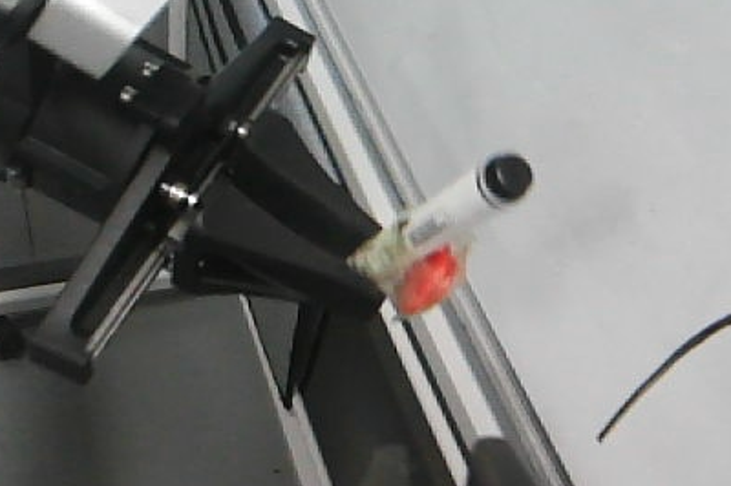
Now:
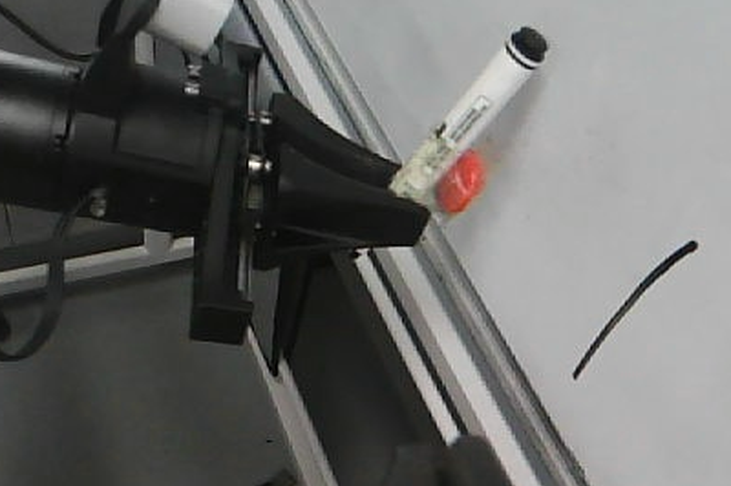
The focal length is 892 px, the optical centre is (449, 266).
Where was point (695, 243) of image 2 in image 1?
out of view
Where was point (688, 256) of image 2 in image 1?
[726, 328]
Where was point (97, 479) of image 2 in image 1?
out of view
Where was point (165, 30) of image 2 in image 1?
moved
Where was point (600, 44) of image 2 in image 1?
[641, 104]
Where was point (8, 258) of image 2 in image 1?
[27, 275]
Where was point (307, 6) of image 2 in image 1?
[340, 44]
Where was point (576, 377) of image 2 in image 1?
[600, 440]
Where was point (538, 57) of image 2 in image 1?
moved
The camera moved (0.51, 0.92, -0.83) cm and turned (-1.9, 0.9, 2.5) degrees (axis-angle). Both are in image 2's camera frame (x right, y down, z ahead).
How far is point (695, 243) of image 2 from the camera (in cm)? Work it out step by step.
Match in image 1: out of view, so can't triangulate
Estimated depth ≈ 28.8 cm
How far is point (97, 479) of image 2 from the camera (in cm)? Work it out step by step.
Match in image 1: out of view, so can't triangulate
Estimated depth ≈ 120.7 cm
